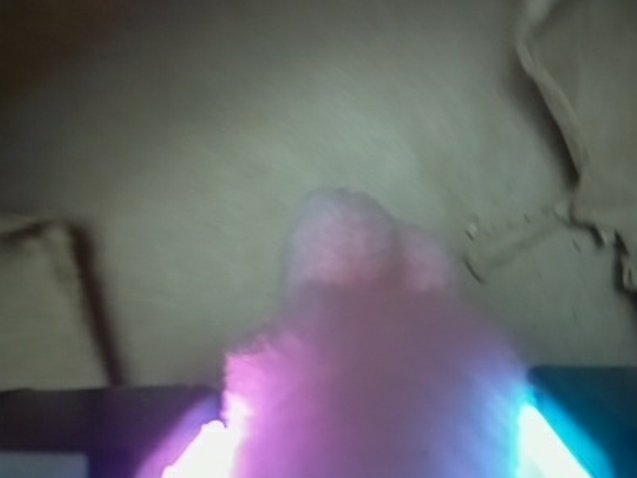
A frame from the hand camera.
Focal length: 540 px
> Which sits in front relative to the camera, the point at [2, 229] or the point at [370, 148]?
the point at [2, 229]
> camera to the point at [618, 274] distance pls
approx. 4 inches
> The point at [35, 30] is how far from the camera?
approx. 4 inches
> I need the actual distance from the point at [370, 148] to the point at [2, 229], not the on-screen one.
approx. 3 inches
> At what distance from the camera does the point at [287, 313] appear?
approx. 4 inches
